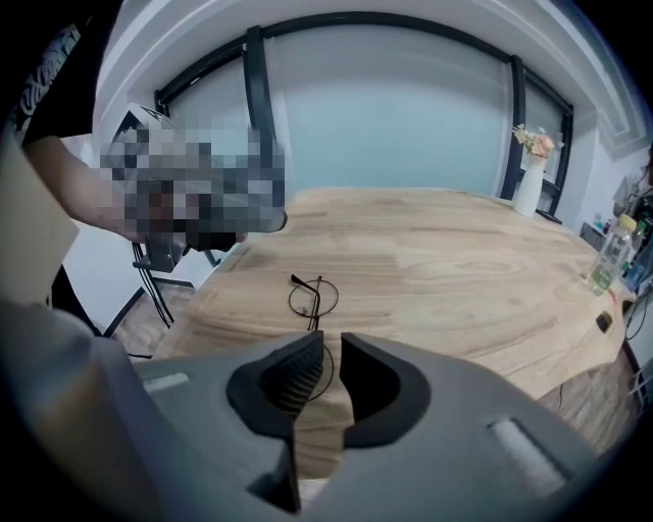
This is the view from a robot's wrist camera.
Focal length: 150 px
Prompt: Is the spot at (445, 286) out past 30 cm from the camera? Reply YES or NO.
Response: NO

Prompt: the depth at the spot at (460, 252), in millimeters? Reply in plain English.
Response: The camera is separated from the spot at (460, 252) by 212 mm.

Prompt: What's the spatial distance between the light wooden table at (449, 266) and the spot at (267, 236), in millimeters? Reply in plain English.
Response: Straight-line distance, the light wooden table at (449, 266) to the spot at (267, 236): 336 mm.

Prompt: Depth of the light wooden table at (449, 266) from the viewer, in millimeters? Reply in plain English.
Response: The light wooden table at (449, 266) sits 190 mm from the camera.

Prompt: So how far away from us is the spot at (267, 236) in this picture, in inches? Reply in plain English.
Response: The depth of the spot at (267, 236) is 12.4 in.

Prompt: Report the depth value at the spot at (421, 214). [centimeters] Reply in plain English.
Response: Looking through the camera, the spot at (421, 214) is about 34.3 cm away.

